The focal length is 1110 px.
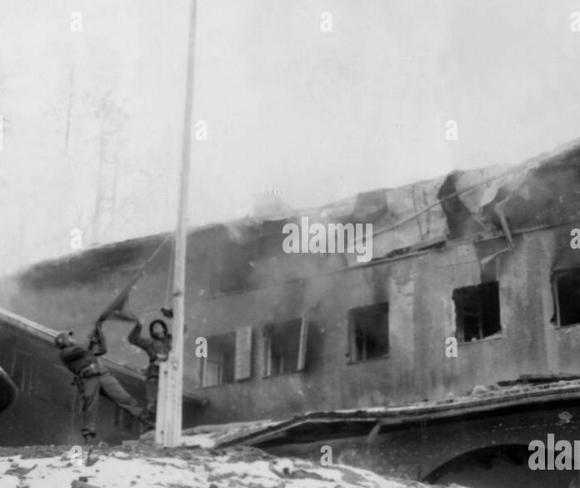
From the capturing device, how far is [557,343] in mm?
18688

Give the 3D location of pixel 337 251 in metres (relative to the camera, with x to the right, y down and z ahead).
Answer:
(0.93, 0.15, 21.77)

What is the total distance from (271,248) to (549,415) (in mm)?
8010

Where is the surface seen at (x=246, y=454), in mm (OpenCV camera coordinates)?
(-498, 2393, 12589)

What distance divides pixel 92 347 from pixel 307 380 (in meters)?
7.02

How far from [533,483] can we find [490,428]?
41.2 inches

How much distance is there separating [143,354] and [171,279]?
168cm

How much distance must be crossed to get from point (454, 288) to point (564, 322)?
83.1 inches

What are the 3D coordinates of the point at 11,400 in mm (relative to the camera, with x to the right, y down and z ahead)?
(-4375, 2464, 17513)

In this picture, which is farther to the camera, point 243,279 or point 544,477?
point 243,279

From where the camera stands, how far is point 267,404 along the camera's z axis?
21.7 metres

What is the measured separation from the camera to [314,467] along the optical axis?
12302 mm

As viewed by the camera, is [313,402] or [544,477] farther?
[313,402]

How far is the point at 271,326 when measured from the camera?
22.3 metres

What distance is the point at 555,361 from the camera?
1859 centimetres

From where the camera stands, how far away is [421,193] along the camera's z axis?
67.9 ft

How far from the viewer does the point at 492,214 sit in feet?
65.0

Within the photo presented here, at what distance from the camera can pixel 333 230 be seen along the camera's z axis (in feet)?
71.5

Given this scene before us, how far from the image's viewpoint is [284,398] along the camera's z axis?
70.6 feet

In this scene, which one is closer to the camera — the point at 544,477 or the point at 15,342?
the point at 544,477

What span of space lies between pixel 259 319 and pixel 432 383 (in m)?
4.13
